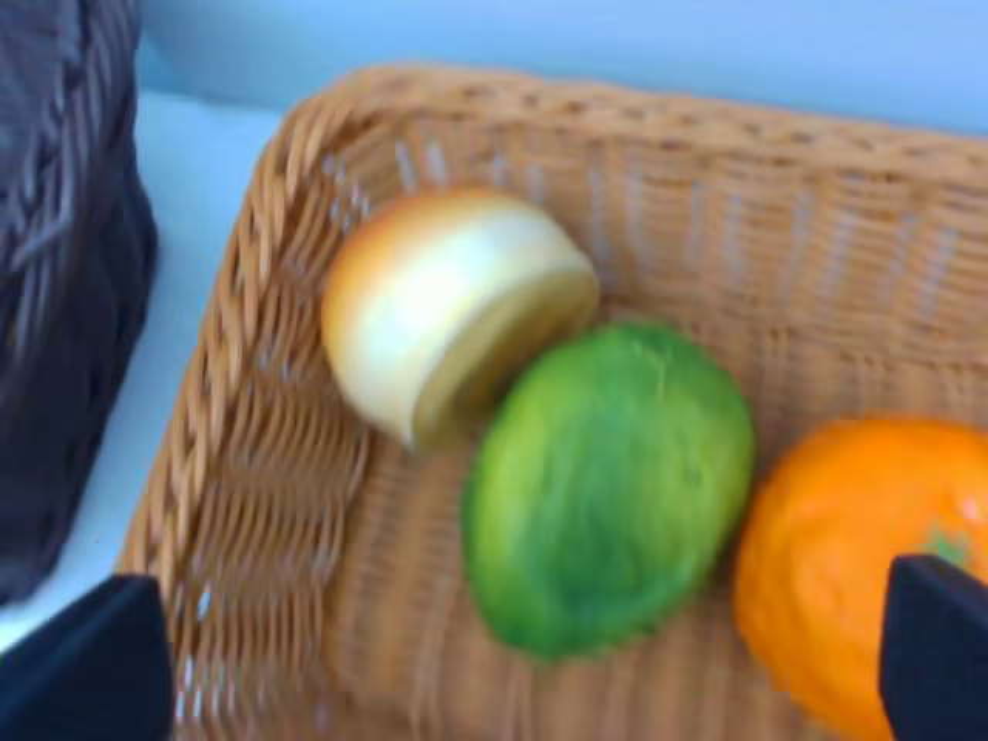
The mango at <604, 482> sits 9.1 centimetres from the gripper's fingertips.
